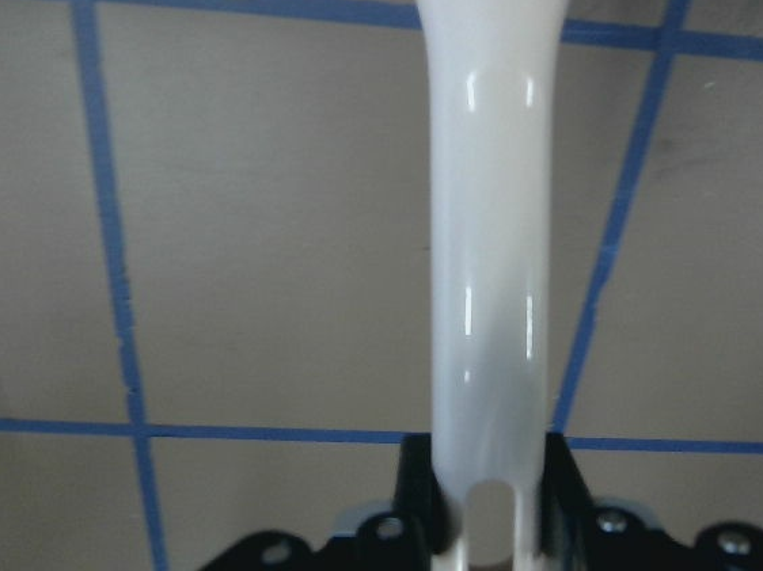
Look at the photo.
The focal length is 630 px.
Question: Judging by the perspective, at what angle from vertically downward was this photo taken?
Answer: 33 degrees

